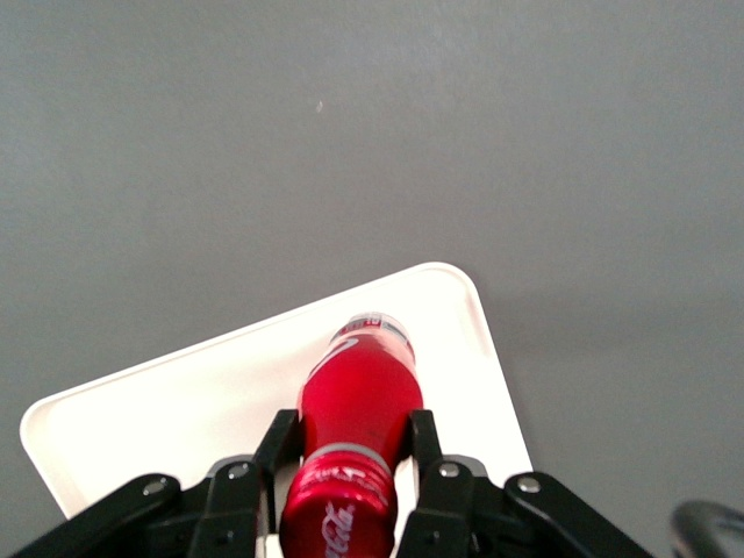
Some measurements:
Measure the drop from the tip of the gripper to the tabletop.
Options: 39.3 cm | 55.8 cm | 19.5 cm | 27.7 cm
19.5 cm
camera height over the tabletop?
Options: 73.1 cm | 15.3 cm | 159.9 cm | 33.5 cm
33.5 cm
